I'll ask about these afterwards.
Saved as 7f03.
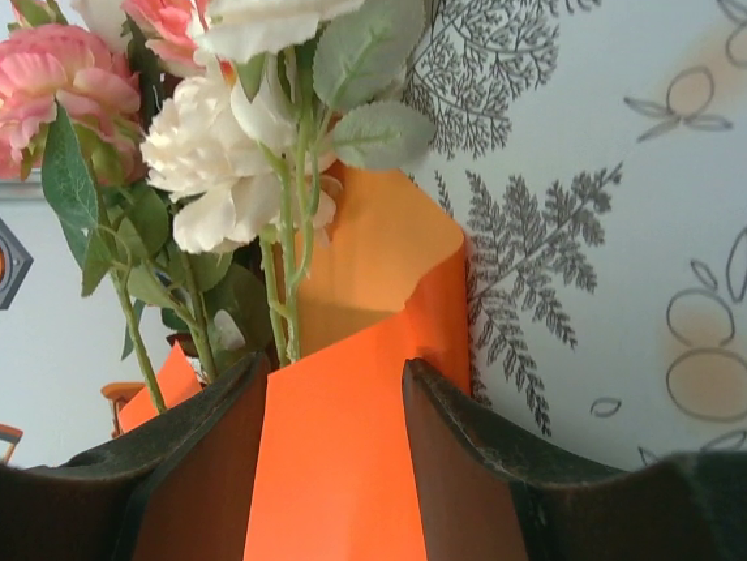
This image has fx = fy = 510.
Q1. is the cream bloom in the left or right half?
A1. left

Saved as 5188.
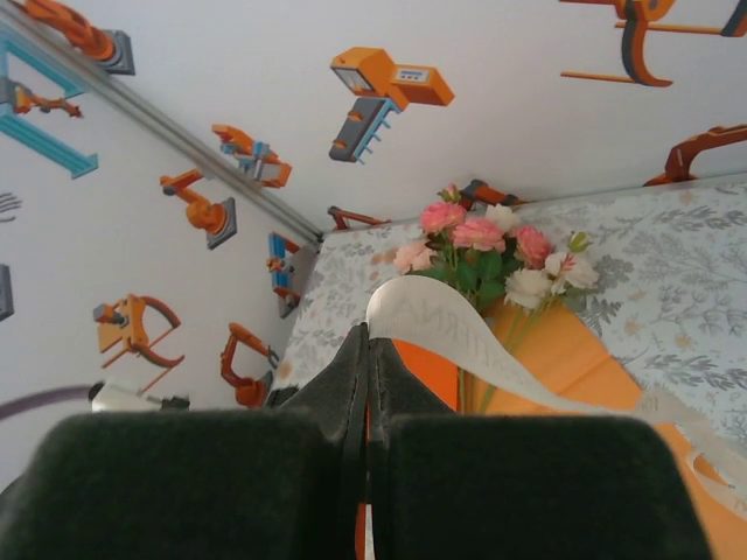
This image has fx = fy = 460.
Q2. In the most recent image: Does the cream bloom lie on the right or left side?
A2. right

